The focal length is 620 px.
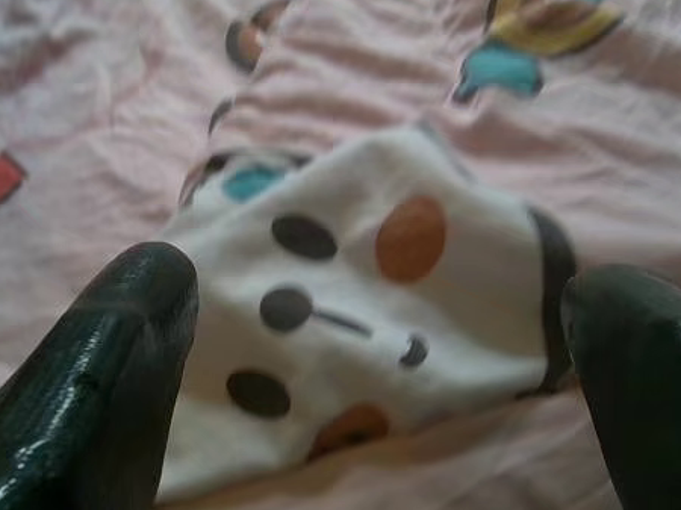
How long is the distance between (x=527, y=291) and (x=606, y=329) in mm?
125

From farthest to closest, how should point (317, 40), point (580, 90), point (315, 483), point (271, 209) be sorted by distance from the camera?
point (317, 40) → point (580, 90) → point (271, 209) → point (315, 483)

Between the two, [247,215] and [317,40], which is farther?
[317,40]

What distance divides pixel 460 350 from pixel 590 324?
0.117m

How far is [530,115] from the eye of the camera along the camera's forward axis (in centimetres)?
27.0

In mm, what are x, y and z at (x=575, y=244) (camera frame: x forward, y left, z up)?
(211, -81, 4)

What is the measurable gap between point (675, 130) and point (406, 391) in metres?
0.166

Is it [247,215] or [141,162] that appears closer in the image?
[247,215]

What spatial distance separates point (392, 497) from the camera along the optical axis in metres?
0.196

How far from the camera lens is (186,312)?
3.79 inches

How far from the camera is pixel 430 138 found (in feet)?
0.813

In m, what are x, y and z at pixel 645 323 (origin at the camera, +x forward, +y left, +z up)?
(0.077, -0.038, -0.009)

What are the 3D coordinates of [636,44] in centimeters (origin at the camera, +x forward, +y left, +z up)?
(29.0, -14.1, 10.0)

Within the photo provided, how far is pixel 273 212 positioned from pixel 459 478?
11.5 centimetres

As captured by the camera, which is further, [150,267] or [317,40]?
[317,40]

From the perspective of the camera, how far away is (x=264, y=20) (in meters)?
0.421

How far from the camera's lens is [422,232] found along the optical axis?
0.721 ft

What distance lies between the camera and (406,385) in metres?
0.202

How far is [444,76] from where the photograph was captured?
0.301 m

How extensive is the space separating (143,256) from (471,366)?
0.453 feet

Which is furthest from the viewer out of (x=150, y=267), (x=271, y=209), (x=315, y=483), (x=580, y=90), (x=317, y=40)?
(x=317, y=40)

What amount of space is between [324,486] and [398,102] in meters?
0.179

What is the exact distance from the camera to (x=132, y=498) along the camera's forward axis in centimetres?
7.2
